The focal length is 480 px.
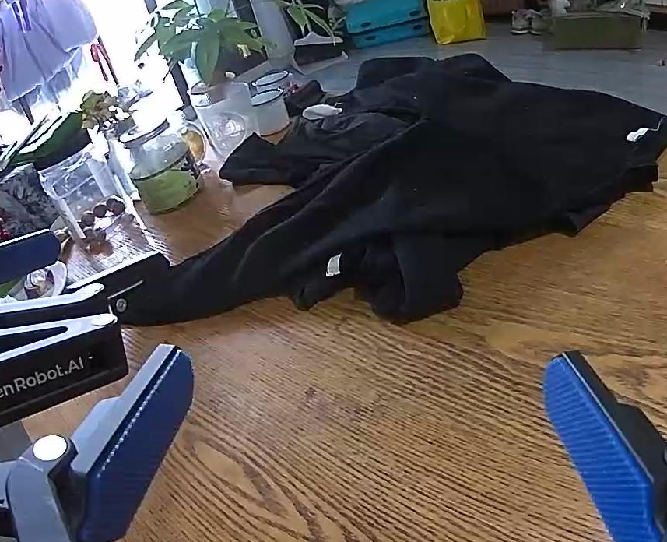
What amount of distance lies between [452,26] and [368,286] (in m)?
2.03

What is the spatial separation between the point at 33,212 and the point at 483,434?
5.131 feet

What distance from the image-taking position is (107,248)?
598 mm

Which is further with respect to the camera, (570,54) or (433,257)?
(570,54)

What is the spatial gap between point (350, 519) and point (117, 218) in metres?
0.54

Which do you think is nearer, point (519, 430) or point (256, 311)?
point (519, 430)

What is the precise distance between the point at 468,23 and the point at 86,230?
1993 millimetres

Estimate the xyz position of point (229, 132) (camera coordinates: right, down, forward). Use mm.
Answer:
(-156, -201, 674)

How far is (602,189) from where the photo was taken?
36.3 centimetres

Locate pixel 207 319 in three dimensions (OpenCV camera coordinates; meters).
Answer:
(-0.116, 0.046, 0.432)

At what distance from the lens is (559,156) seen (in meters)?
0.39

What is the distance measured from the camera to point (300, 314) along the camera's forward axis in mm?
402

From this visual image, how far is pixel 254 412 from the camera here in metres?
0.34

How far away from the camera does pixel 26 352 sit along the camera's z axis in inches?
3.99

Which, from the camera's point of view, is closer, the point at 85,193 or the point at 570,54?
the point at 85,193

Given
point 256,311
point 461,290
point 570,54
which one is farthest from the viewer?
point 570,54

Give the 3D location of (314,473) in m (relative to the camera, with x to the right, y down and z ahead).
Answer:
(-0.013, 0.133, 0.293)

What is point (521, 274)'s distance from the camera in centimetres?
36.1

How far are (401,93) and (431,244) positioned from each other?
0.22 meters

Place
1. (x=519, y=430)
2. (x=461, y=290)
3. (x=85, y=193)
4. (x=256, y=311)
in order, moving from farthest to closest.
(x=85, y=193) → (x=256, y=311) → (x=461, y=290) → (x=519, y=430)

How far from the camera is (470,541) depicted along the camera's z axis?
232mm

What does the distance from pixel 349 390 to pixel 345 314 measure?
0.232 feet

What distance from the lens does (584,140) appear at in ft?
1.33
